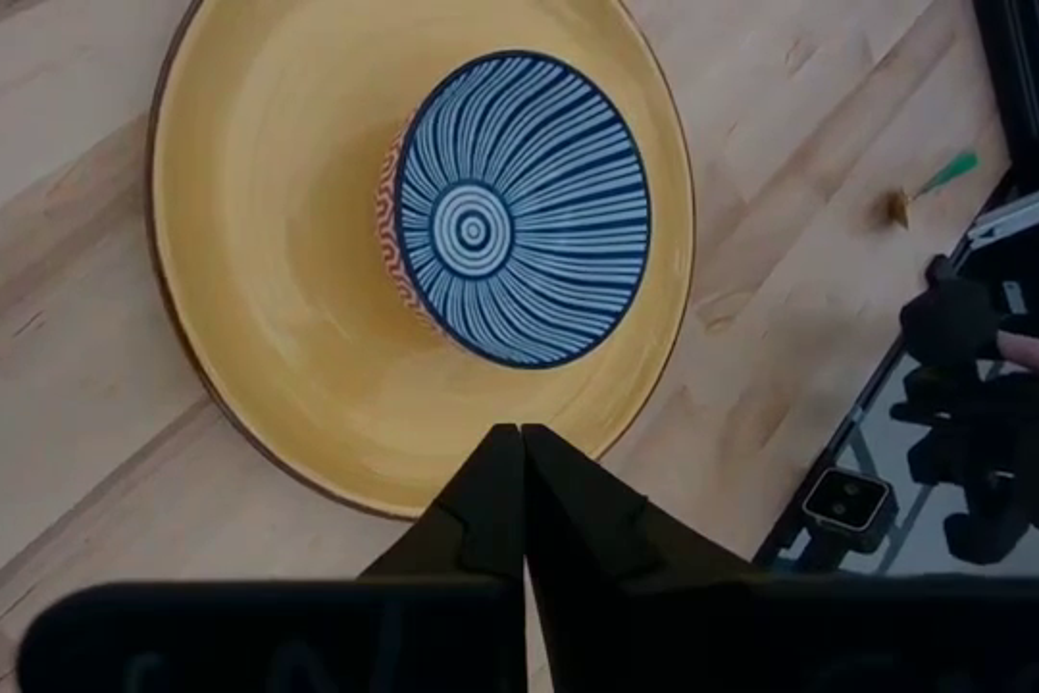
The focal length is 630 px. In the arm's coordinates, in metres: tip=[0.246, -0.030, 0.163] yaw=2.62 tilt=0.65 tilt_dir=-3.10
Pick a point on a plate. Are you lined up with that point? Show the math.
Plate: at (289, 385)
Where the gripper would land if lowered vertically: (273, 395)
Offset right in the image ~ 0.007 m
Offset up in the image ~ 0.003 m
Image right, in the arm's axes = (cos(yaw), sin(yaw)) = (cos(2.62), sin(2.62)) = (-0.867, 0.498)
Image up, in the arm's axes = (-sin(yaw), cos(yaw)) = (-0.498, -0.867)
Move = offset right * image right + offset up * image up = 0.007 * (-0.867, 0.498) + 0.003 * (-0.498, -0.867) = (-0.008, 0.001) m
New position = tip + move = (0.246, -0.030) + (-0.008, 0.001) = (0.238, -0.029) m
Distance to move = sqrt((-0.008)**2 + 0.001**2) = 0.008 m
Lined up (within 0.02 m)? 0.008 < 0.02, so yes
